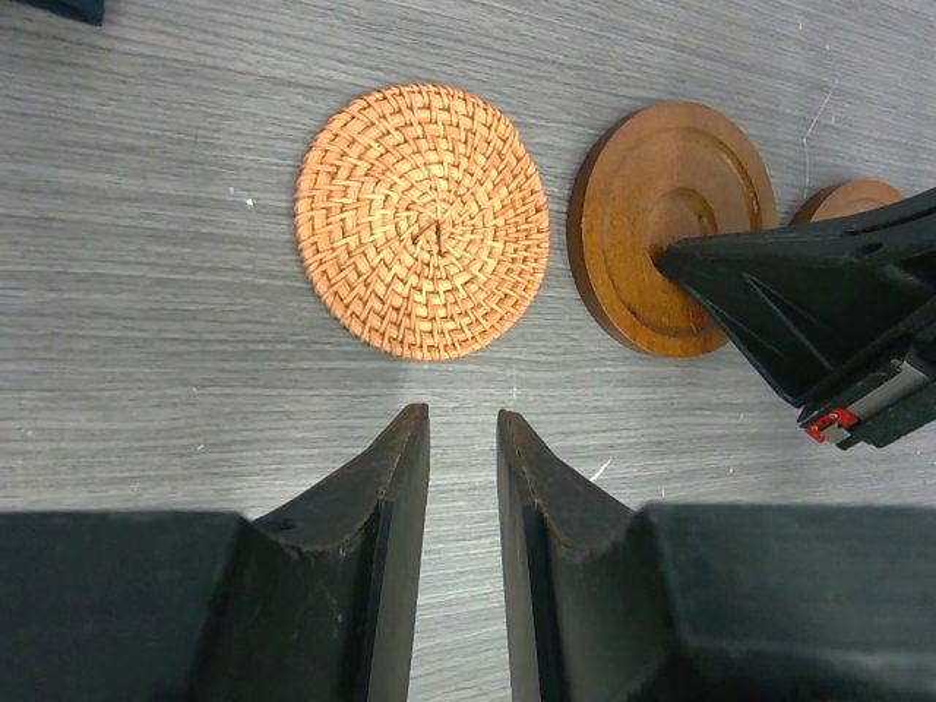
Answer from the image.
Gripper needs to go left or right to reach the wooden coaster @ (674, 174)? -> right
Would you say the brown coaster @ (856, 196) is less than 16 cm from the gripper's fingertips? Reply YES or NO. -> NO
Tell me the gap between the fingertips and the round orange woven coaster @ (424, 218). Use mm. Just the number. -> 87
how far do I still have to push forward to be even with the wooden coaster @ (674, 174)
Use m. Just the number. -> 0.13
